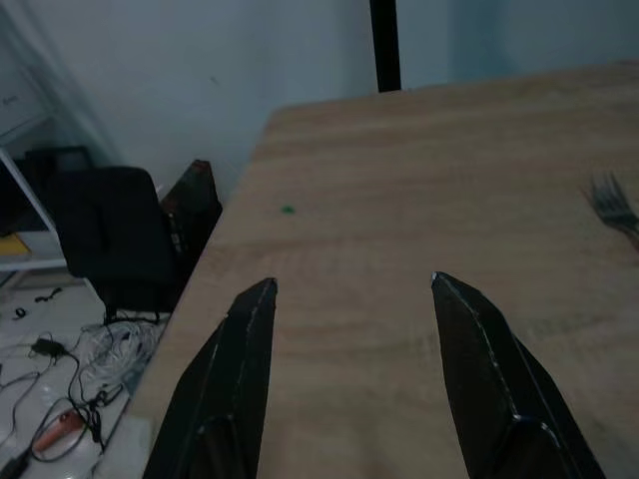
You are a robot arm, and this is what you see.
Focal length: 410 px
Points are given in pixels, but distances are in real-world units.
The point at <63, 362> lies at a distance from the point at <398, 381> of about 123.0 cm.
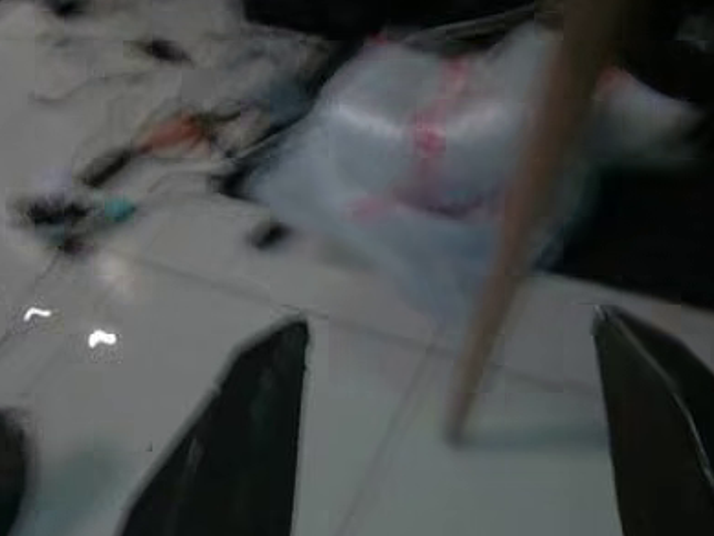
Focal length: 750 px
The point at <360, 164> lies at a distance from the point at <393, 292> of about 19.1 cm.
